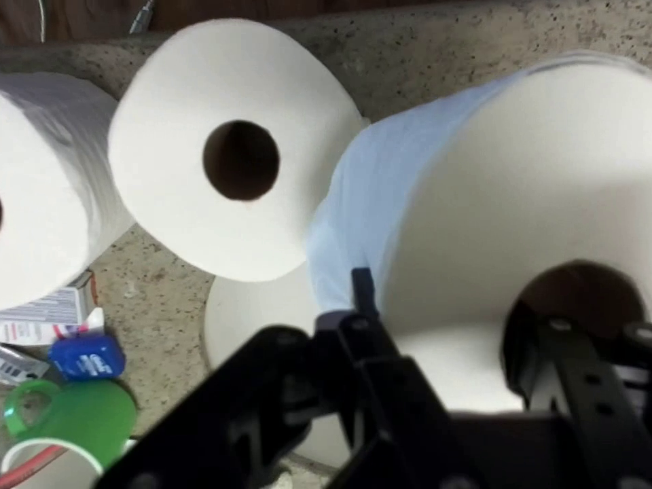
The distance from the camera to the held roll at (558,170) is 12.6 cm.
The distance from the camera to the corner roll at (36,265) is 28.5 cm.
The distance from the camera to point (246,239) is 27.8 cm.
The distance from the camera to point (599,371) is 9.9 cm.
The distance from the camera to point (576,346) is 11.2 cm.
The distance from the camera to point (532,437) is 9.0 cm.
